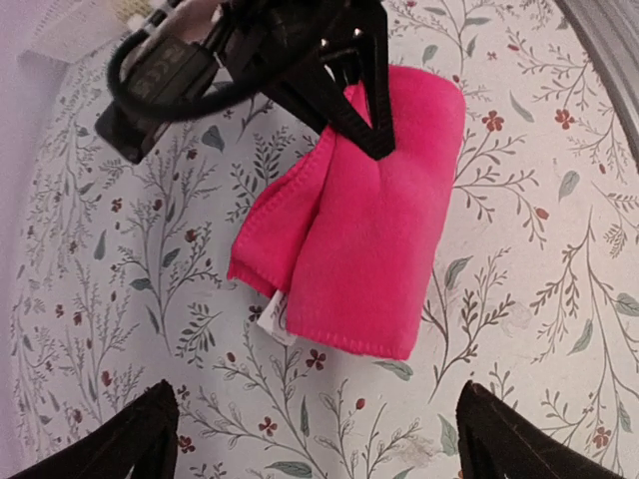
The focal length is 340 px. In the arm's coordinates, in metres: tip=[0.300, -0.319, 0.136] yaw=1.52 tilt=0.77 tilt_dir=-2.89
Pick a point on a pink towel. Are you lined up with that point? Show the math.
Pink towel: pixel (340, 235)
Spot straight below the gripper: (370, 365)
Offset right in the image ≈ -0.002 m
Offset up in the image ≈ 0.068 m
Image right, in the arm's axes = (cos(yaw), sin(yaw)) = (cos(1.52), sin(1.52)) = (0.051, 0.999)
Image up, in the arm's axes = (-sin(yaw), cos(yaw)) = (-0.999, 0.051)
Move = offset right · image right + offset up · image up = -0.002 · (0.051, 0.999) + 0.068 · (-0.999, 0.051) = (-0.068, 0.001) m
Goal = tip + move = (0.300, -0.319) + (-0.068, 0.001) = (0.232, -0.318) m
Length of the move = √((-0.068)² + 0.001²) = 0.068 m
Lined up (within 0.02 m)? 0.068 ≥ 0.02, so no
